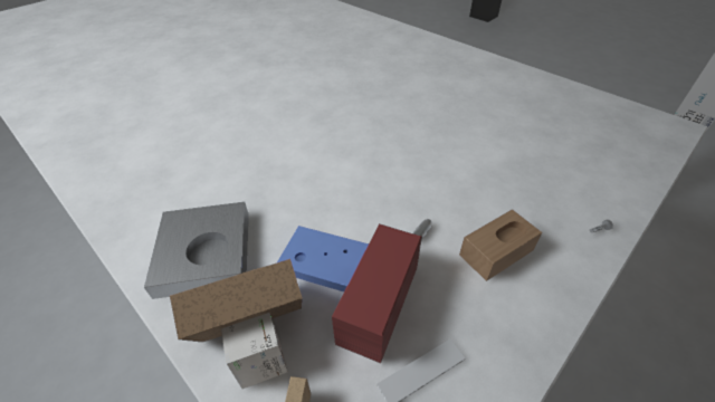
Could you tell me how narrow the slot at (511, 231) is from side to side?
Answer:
2.1 centimeters
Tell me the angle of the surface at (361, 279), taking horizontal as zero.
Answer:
0°
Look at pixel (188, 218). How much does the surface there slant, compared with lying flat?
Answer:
0°
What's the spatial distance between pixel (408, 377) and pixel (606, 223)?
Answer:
30.2 centimeters
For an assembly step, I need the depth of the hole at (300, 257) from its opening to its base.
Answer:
0.5 centimeters
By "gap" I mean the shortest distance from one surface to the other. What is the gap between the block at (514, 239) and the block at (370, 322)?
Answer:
5.2 centimeters
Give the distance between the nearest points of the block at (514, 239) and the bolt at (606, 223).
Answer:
7.6 centimeters
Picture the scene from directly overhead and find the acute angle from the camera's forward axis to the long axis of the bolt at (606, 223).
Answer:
69°
